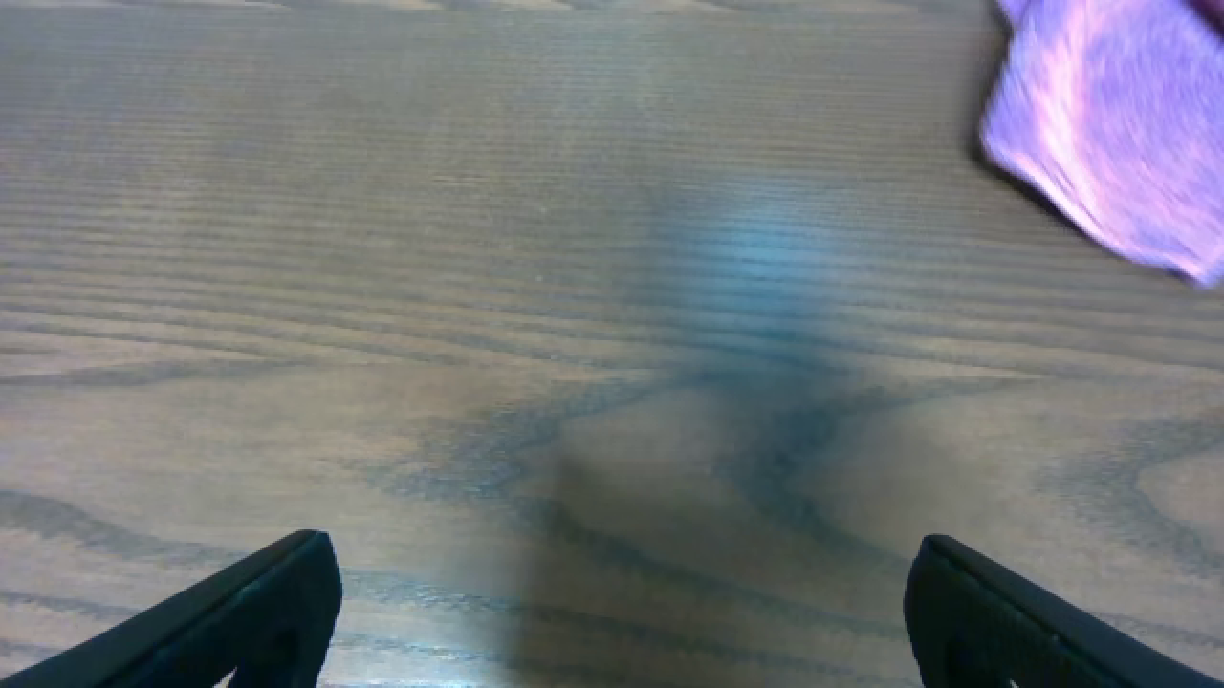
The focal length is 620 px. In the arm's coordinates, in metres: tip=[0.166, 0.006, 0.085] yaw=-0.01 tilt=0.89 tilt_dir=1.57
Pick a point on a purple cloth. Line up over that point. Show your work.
Purple cloth: pixel (1102, 123)
Spot straight below the gripper: (617, 597)
Offset right in the image ≈ 0.192 m
Offset up in the image ≈ 0.176 m
Image right, in the arm's axes = (cos(yaw), sin(yaw)) = (cos(-0.01), sin(-0.01)) = (1.000, -0.010)
Image up, in the arm's axes = (-sin(yaw), cos(yaw)) = (0.010, 1.000)
Move = offset right · image right + offset up · image up = 0.192 · (1.000, -0.010) + 0.176 · (0.010, 1.000) = (0.194, 0.174) m
New position = tip + move = (0.166, 0.006) + (0.194, 0.174) = (0.360, 0.180) m
Length of the move = √(0.194² + 0.174²) = 0.261 m
Lined up already (within 0.02 m)? 0.261 ≥ 0.02, so no
